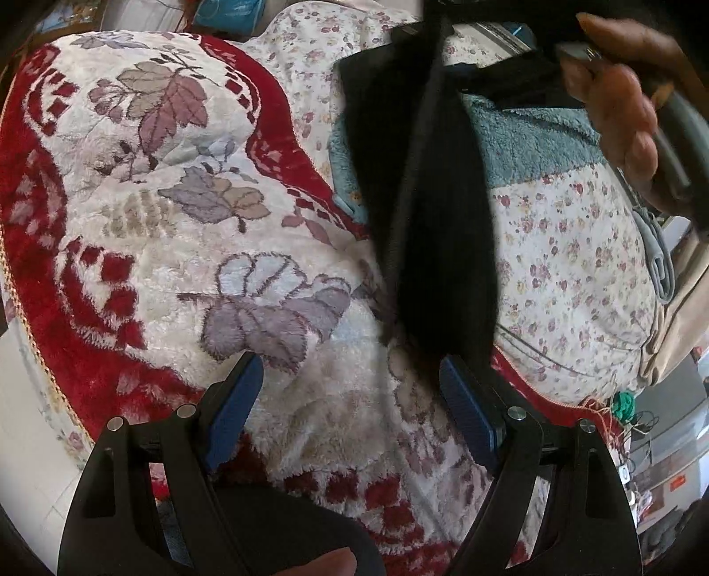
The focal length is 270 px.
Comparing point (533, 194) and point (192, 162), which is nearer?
point (192, 162)

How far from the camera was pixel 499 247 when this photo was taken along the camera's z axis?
48.2 cm

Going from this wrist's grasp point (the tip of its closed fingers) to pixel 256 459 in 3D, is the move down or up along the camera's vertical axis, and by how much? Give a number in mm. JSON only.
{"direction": "down", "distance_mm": 66}

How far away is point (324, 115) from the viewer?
45.8cm

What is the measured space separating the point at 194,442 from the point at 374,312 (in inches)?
9.28

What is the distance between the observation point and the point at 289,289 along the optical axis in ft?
0.76

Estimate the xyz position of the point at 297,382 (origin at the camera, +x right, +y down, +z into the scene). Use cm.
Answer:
(-3.6, 6.1, 17.1)

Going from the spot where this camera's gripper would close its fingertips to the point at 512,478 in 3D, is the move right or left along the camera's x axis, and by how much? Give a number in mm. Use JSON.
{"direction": "right", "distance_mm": 40}

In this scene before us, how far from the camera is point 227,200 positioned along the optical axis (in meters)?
0.27

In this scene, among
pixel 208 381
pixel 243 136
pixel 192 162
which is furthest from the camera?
pixel 243 136

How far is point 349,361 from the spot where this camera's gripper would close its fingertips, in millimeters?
94

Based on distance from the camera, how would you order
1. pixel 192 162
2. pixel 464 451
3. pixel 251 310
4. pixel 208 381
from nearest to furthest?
1. pixel 208 381
2. pixel 251 310
3. pixel 464 451
4. pixel 192 162

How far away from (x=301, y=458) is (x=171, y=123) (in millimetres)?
369

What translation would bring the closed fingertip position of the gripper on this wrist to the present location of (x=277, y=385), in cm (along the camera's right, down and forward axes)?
(-4.6, 2.5, 2.9)

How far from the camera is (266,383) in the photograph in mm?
155

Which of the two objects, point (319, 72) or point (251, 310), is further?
point (319, 72)

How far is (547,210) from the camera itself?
46.0 centimetres

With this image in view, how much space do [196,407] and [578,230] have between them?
711 mm

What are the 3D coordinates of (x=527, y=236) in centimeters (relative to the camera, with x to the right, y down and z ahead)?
(36.9, -11.2, 47.9)

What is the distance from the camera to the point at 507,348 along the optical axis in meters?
0.51

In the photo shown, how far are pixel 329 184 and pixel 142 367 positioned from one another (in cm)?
44.1

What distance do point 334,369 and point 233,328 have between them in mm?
81

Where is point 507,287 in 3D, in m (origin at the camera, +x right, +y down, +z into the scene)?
(0.315, -0.004, 0.487)

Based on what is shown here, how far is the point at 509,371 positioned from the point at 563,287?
248 mm

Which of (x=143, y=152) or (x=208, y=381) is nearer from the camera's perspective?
(x=208, y=381)

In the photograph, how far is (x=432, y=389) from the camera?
10.29 inches

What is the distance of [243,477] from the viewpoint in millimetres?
127
